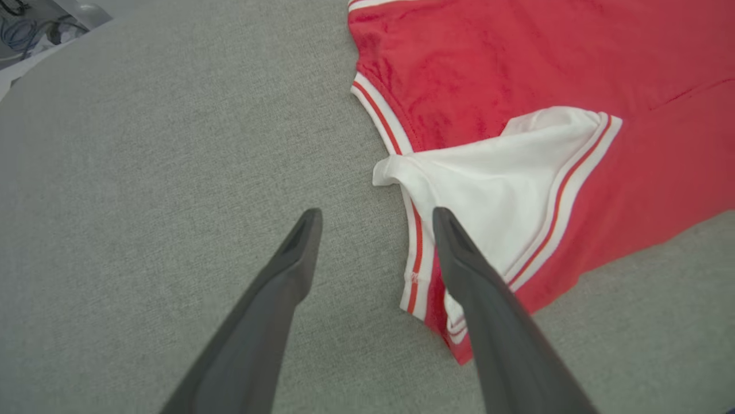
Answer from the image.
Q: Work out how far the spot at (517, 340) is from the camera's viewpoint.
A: 5.9 cm
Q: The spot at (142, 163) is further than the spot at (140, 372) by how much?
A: 3.3 cm
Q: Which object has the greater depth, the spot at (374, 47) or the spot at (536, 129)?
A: The spot at (374, 47)
